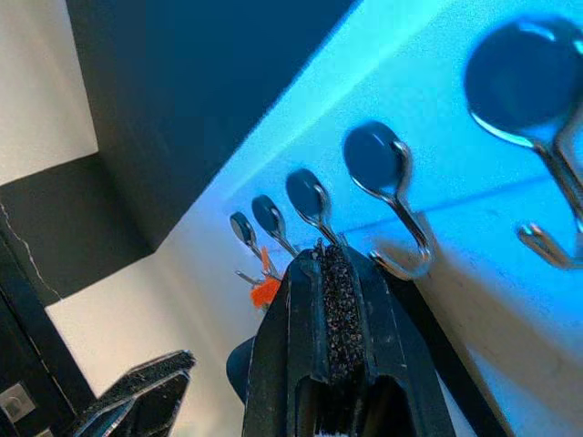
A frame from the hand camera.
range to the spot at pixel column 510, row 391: 10.2 cm
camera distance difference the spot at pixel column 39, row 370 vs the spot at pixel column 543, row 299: 42.8 cm
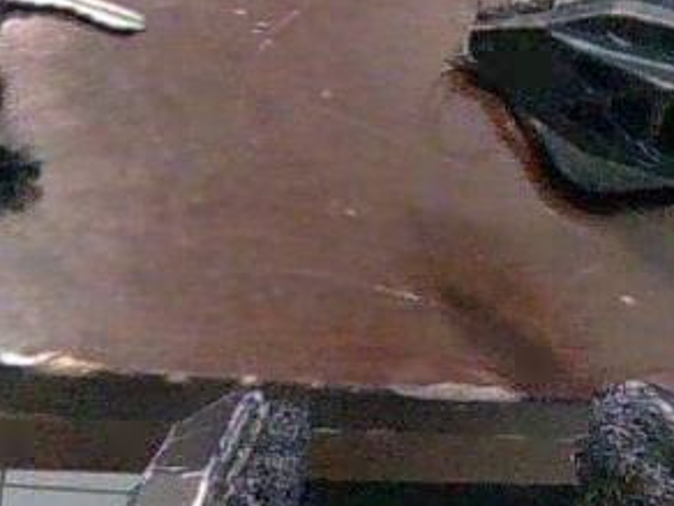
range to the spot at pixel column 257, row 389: 18.1 cm
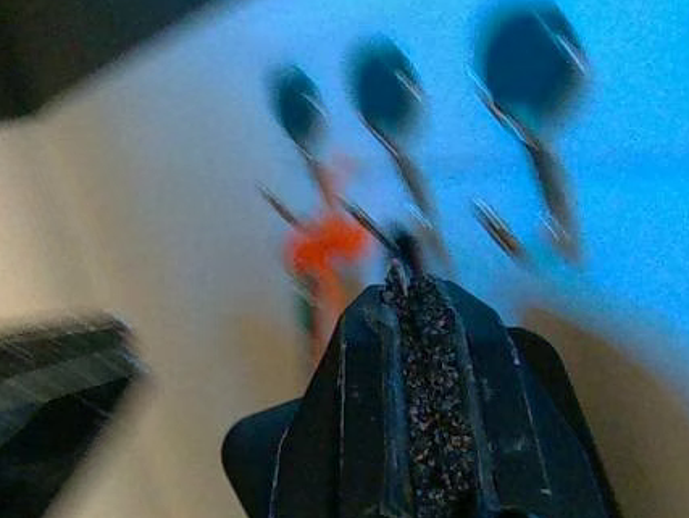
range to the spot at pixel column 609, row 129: 10.6 cm
